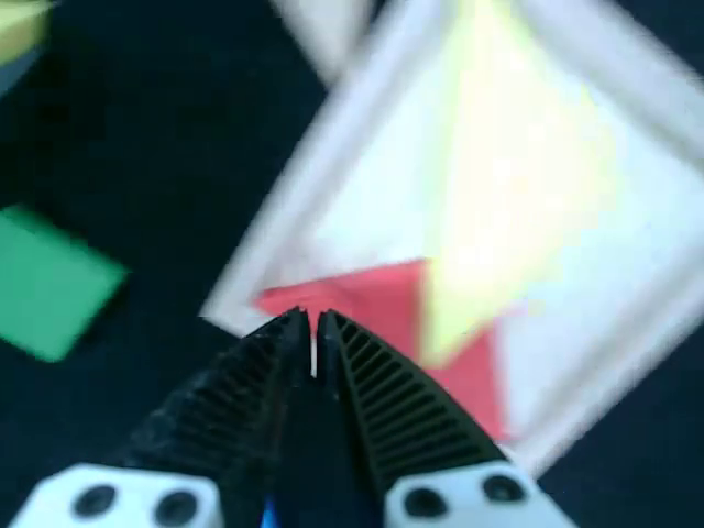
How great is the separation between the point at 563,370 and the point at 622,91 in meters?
0.089

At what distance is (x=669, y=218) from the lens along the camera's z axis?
0.505ft

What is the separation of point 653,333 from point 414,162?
9.6 centimetres

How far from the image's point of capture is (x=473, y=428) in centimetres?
9.1

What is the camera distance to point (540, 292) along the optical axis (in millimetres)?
164

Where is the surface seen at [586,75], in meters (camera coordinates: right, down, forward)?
(0.067, -0.051, 0.140)

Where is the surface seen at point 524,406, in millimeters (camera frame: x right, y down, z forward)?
(63, 53, 177)

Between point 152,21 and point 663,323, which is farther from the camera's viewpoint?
point 663,323

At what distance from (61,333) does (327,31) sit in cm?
12.4

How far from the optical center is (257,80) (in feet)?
0.469

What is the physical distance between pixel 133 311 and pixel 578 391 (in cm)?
15.2

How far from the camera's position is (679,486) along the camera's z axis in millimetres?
186

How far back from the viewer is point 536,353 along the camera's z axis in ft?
0.557

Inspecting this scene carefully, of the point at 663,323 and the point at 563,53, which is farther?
the point at 663,323

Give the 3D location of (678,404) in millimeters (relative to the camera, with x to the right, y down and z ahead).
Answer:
(116, 52, 174)

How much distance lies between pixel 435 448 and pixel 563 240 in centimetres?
9.6

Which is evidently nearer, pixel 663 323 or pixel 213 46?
pixel 213 46

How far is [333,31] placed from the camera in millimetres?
139

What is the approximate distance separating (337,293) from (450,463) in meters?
0.086

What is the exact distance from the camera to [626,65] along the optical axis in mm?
139

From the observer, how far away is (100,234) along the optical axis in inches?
6.24
